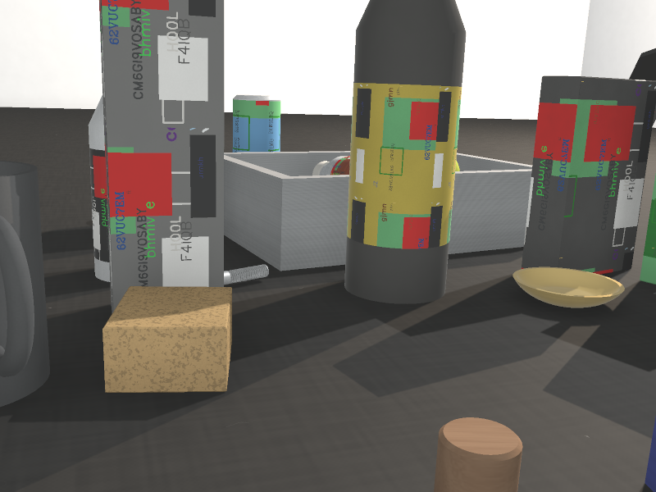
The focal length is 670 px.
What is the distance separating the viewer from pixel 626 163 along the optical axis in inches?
21.84

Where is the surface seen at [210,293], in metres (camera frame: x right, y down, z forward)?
(-0.065, 0.026, 0.370)

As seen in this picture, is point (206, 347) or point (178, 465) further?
point (206, 347)

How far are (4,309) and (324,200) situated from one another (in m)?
0.294

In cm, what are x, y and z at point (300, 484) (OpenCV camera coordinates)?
(-1.0, 9.0, 25.4)

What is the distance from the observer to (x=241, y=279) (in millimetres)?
497

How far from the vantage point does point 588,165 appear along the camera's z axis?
1.738 feet

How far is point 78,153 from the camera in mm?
1315

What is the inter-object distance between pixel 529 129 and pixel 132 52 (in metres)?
2.663

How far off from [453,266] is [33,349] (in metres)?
0.360

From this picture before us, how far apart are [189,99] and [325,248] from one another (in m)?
0.220

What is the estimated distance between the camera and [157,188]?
0.375 m

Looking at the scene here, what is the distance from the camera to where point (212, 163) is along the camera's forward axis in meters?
0.382

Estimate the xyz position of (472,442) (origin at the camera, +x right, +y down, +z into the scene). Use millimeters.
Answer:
(44, 60, 204)

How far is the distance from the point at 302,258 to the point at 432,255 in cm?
12.4

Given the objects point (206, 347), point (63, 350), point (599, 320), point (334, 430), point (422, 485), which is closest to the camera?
point (422, 485)

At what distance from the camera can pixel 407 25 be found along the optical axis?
0.430 meters

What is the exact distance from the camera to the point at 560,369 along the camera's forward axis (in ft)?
1.214

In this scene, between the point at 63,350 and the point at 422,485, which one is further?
the point at 63,350

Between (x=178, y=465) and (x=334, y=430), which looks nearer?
(x=178, y=465)

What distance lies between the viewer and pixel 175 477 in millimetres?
255

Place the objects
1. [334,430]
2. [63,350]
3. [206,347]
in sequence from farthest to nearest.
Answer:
[63,350] > [206,347] > [334,430]

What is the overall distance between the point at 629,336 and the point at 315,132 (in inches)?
71.33
